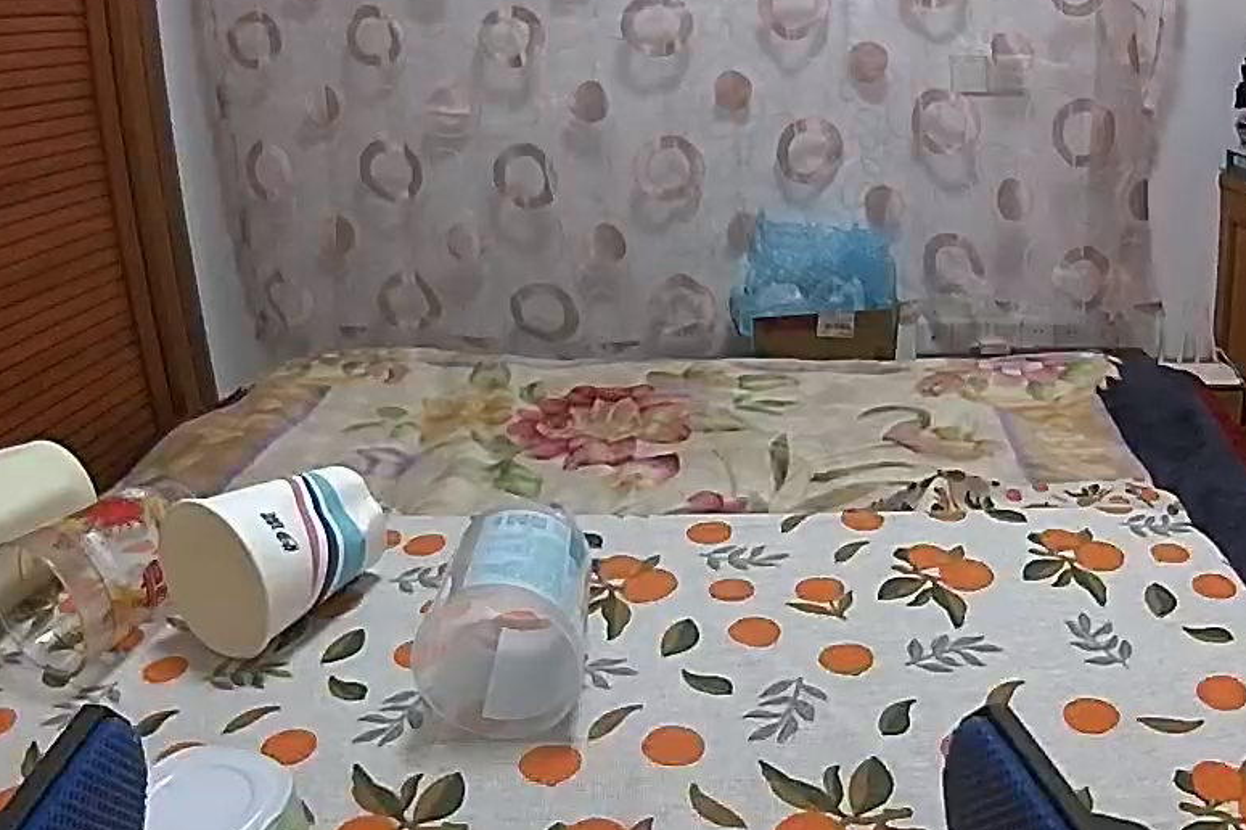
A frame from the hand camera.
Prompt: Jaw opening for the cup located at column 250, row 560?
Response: Approximately 0.059 m

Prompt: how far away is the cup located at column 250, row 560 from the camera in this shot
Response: Approximately 0.373 m

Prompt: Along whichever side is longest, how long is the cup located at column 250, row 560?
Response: Approximately 0.094 m

